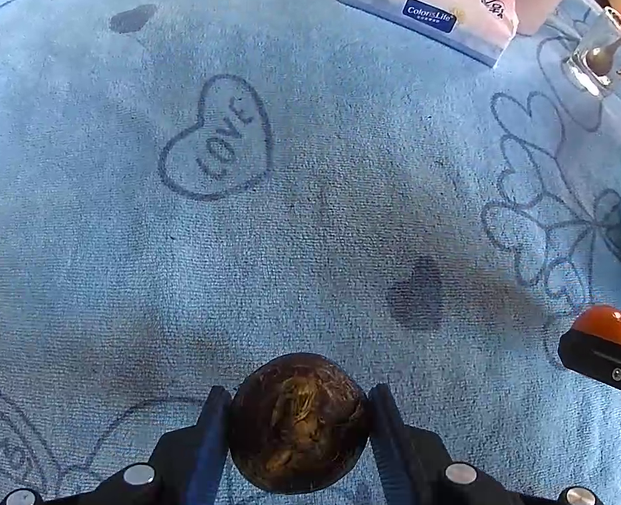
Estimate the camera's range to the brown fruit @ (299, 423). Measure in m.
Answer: Around 0.100 m.
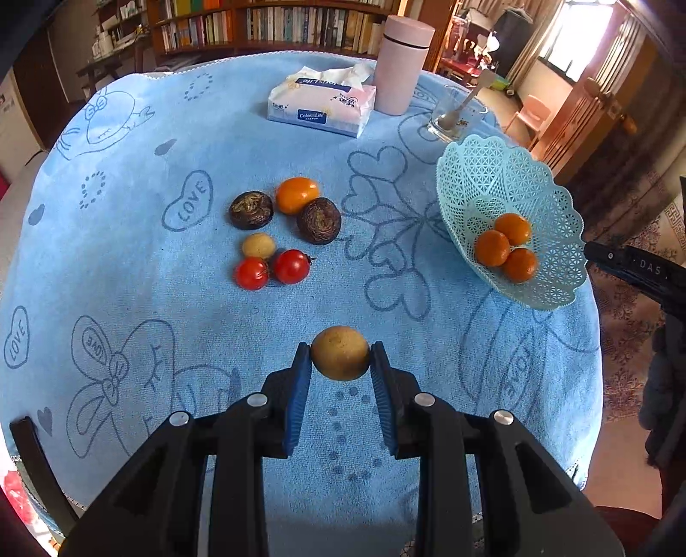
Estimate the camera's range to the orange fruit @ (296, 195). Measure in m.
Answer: Around 0.224 m.
